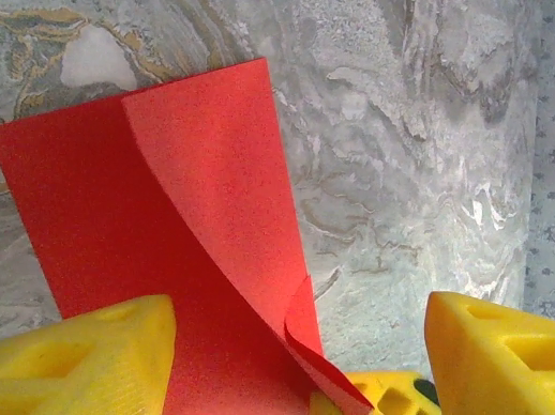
Which one, up or down in the camera frame, makes the tool point straight at the red paper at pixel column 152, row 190?
Up, in the camera frame.
Does the red paper lie on the left-hand or right-hand side of the gripper?
Looks like left.
Distance of the red paper from the lens? Report lengths in centimeters. No need to be exact.
Its depth is about 12 cm.
